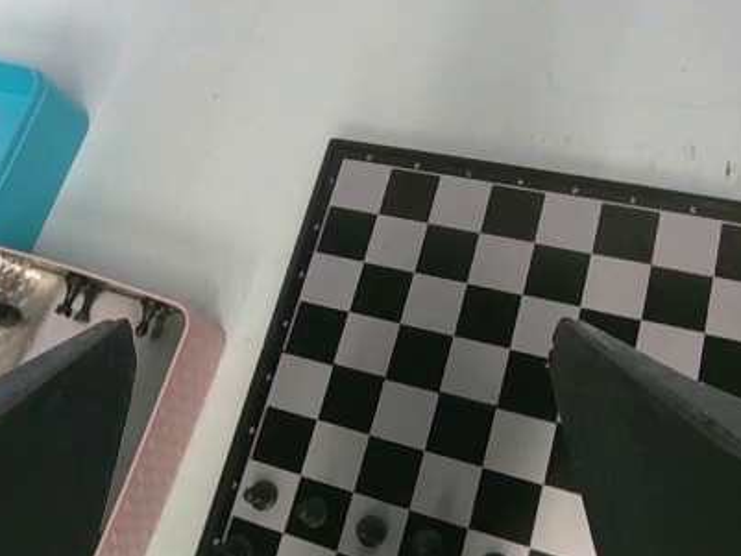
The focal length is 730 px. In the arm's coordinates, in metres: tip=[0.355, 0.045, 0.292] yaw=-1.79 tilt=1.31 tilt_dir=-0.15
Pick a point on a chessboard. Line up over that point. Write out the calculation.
Chessboard: pixel (398, 521)
Where the gripper would land: (464, 477)
Error right in the image ≈ -0.036 m
Error up in the image ≈ -0.021 m
Image right, in the arm's axes = (cos(yaw), sin(yaw)) = (cos(-1.79), sin(-1.79)) = (-0.217, -0.976)
Image up, in the arm's axes = (-sin(yaw), cos(yaw)) = (0.976, -0.217)
Move = error right × image right + error up × image up = -0.036 × (-0.217, -0.976) + (-0.021) × (0.976, -0.217) = (-0.013, 0.040) m
New position = tip + move = (0.355, 0.045) + (-0.013, 0.040) = (0.342, 0.085) m
Length of the move = √((-0.013)² + 0.040²) = 0.042 m
Lined up to begin with (within 0.02 m)? 0.042 ≥ 0.02, so no
